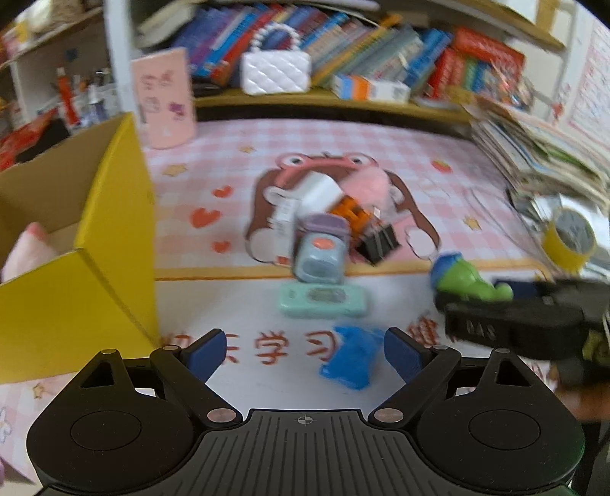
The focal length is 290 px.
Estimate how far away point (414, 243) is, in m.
0.281
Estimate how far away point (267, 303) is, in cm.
22.7
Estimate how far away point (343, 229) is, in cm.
22.7
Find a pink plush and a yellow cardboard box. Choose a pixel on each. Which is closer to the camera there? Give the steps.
Pink plush: pixel (367, 185), depth ≈ 24.9 cm
Yellow cardboard box: pixel (87, 302), depth ≈ 12.3 cm
Depths: 12.3 < 24.9
Answer: yellow cardboard box
